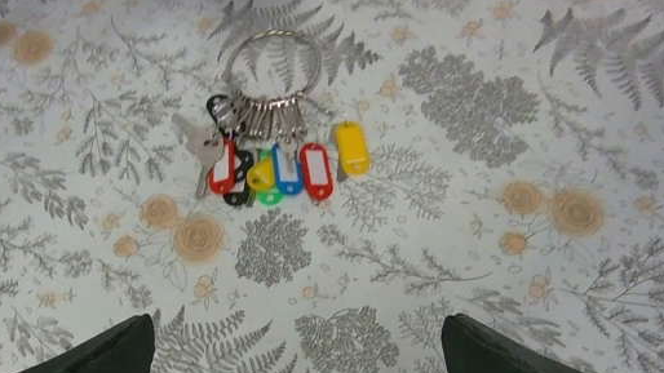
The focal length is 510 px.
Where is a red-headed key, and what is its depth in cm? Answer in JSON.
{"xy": [315, 164], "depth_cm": 40.1}
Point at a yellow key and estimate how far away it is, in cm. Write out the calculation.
Position in the image: (353, 151)
Edges: (348, 121), (357, 175)
Apparent size = √((357 - 348)² + (175 - 121)²) = 55 px
True size ≈ 4.6 cm
Distance from the camera = focal length × true size / apparent size = 510 × 4.6 / 55 = 42.7 cm
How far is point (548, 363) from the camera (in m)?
0.100
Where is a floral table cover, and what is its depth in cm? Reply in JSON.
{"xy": [522, 84], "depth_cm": 41.9}
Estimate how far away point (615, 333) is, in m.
0.348
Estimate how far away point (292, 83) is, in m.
0.436
